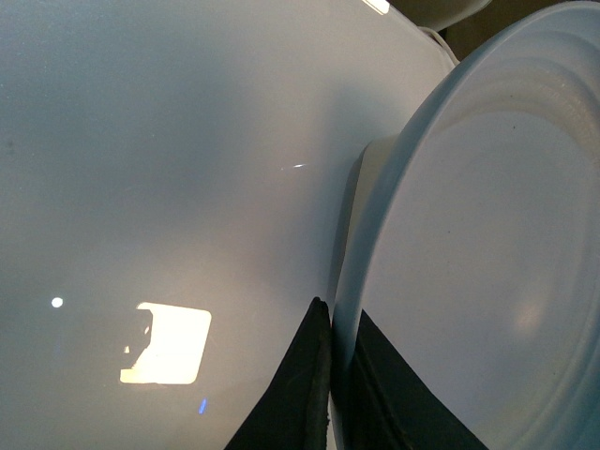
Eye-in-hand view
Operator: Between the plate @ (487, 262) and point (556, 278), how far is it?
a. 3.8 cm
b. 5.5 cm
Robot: b.
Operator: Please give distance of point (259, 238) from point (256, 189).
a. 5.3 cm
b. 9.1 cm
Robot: a.
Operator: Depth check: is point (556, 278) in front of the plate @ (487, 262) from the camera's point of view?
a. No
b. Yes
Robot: a.
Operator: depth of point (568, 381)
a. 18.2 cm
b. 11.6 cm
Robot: a.
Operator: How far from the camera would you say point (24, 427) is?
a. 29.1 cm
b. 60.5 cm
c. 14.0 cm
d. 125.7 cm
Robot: a.
